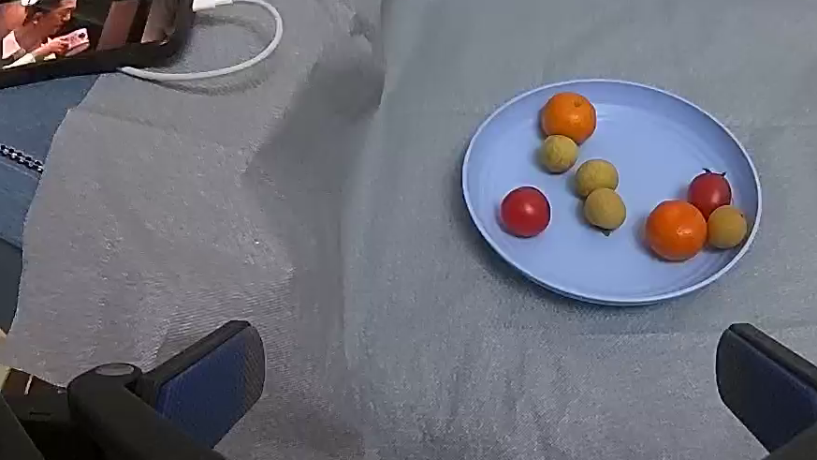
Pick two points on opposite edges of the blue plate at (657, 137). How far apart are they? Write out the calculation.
Physical size: about 19.6 cm
Opposite edges: (463, 192), (759, 192)
Size in the image = 759 - 463 = 296 px
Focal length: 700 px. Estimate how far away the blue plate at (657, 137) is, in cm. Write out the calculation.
Distance from the camera = focal length * physical size / size in the image = 700 * 19.6 / 296 = 46.4 cm
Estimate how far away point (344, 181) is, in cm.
45.5
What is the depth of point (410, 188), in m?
0.473
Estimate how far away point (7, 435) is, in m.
0.067
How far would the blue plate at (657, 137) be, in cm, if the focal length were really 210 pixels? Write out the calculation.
Distance from the camera = focal length * physical size / size in the image = 210 * 19.6 / 296 = 13.9 cm
